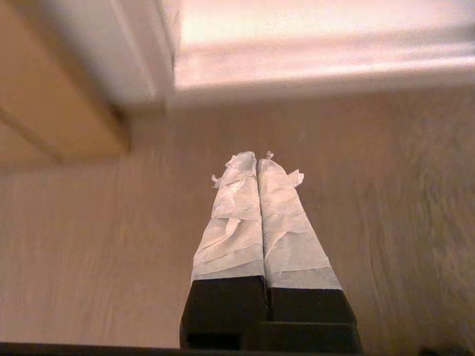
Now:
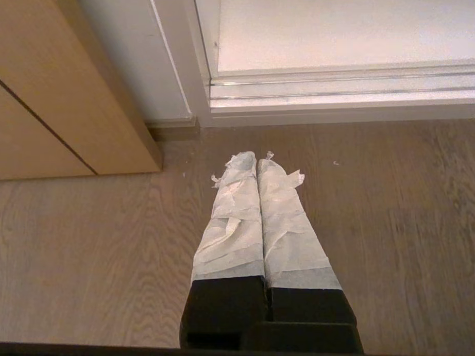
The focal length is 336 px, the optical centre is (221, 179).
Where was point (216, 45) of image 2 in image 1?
[176, 19]
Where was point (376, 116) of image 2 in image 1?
[340, 87]
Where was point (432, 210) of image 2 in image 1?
[394, 178]
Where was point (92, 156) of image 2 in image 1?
[55, 144]
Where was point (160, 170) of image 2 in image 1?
[127, 152]
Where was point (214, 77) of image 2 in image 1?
[176, 53]
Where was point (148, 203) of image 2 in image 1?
[117, 187]
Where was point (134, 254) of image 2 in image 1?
[108, 240]
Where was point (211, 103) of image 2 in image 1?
[176, 81]
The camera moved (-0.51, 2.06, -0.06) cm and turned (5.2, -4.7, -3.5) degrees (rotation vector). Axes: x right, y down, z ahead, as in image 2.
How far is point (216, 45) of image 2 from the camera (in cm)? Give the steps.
Match in image 1: (176, 19)
Lens distortion: small
Without the rotation = (176, 19) rotated by (-5.2, 4.7, 3.5) degrees = (213, 54)
Shift in y = 54 − 45 = 9 px, too small to triangulate
Depth by eye ≈ 77.1 cm
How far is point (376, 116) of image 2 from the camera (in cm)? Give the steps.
Match in image 1: (340, 87)
Lens distortion: small
Without the rotation = (340, 87) rotated by (-5.2, 4.7, 3.5) degrees = (374, 125)
Shift in y = 125 − 116 = 9 px, too small to triangulate
Depth by eye ≈ 76.0 cm
